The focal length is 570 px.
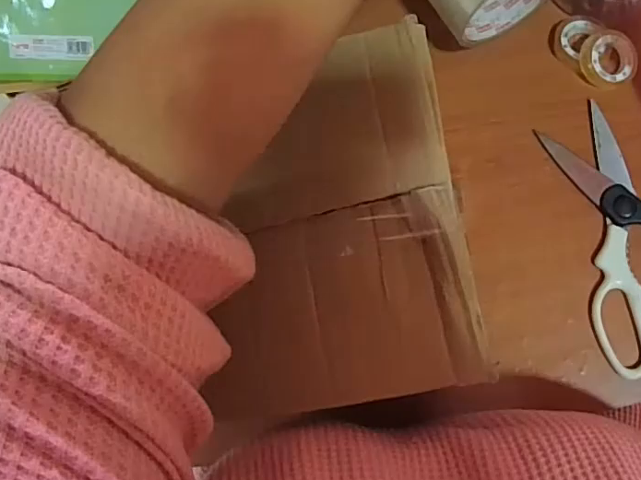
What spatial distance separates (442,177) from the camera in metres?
0.295

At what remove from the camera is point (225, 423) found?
31.6cm

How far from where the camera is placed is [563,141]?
1.235 ft

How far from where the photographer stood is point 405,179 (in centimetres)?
29.9

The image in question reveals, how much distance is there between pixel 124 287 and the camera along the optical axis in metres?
0.182

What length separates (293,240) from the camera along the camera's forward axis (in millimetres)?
317

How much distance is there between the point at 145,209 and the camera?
0.597ft
